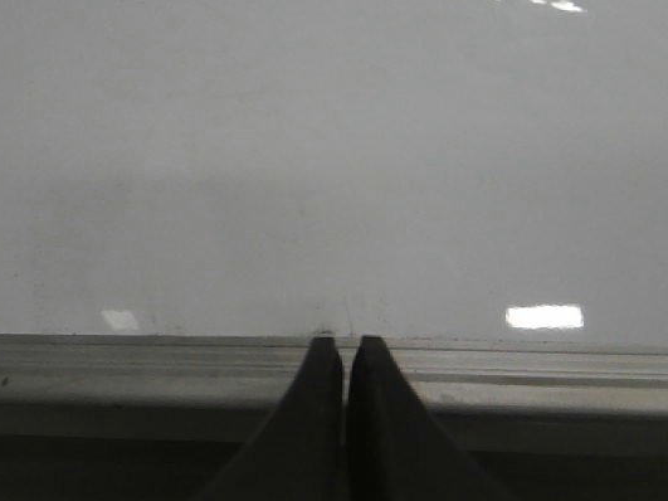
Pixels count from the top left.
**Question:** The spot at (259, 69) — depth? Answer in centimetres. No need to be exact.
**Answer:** 20 centimetres.

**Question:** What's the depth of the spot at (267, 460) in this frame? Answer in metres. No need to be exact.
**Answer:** 0.08 metres.

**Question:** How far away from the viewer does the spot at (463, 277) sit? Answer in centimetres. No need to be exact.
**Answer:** 19 centimetres.

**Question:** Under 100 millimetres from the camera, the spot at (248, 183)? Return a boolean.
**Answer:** False

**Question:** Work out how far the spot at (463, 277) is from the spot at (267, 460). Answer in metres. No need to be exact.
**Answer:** 0.12 metres.

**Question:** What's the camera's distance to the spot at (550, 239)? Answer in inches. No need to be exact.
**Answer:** 7 inches.

